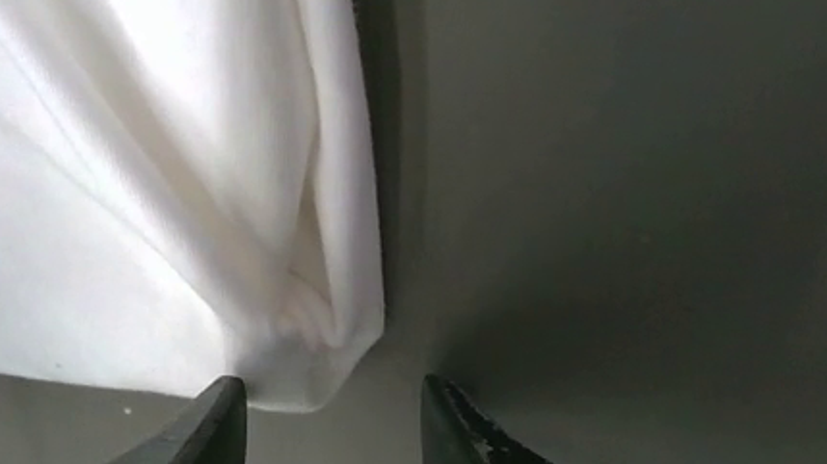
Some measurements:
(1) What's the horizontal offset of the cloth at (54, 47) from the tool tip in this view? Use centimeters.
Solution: left 5.0 centimeters
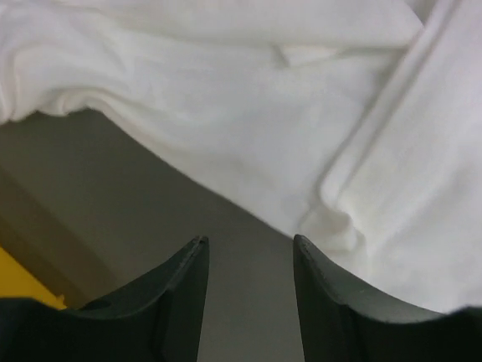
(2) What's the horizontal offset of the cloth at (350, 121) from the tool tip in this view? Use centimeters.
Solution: right 5.7 centimeters
